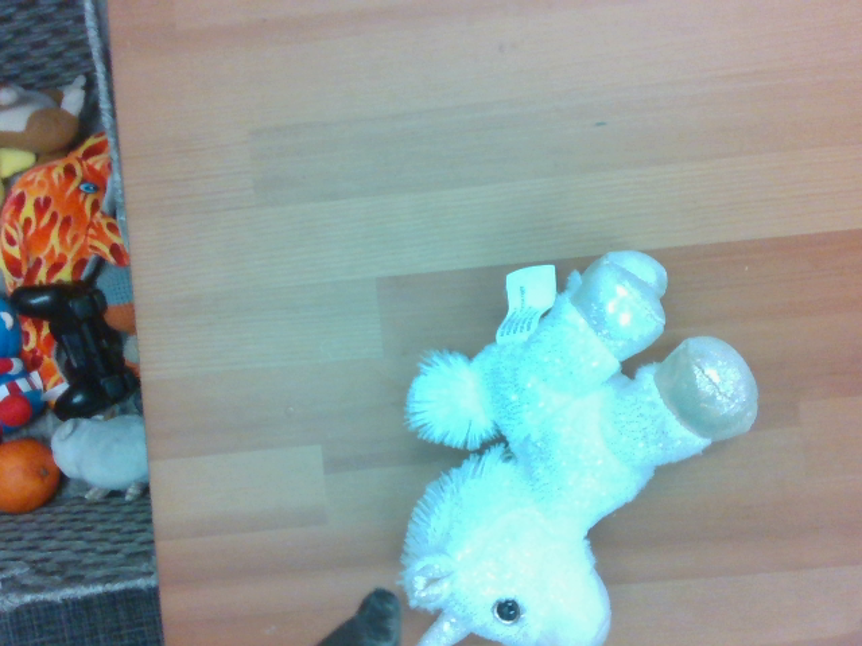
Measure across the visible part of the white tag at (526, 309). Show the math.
Physical size ≈ 3.8 cm
Endpoints: (522, 338), (534, 266)
Size in pixels = √((534 - 522)² + (338 - 266)²) = 73 px
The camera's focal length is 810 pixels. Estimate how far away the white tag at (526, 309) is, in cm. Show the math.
Distance from the camera = focal length · physical size / size in pixels = 810 · 3.8 / 73 = 42.2 cm
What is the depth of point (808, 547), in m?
0.438
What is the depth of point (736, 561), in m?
0.439
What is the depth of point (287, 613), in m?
0.448
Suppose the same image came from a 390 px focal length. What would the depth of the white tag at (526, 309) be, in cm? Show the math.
Distance from the camera = focal length · physical size / size in pixels = 390 · 3.8 / 73 = 20.3 cm
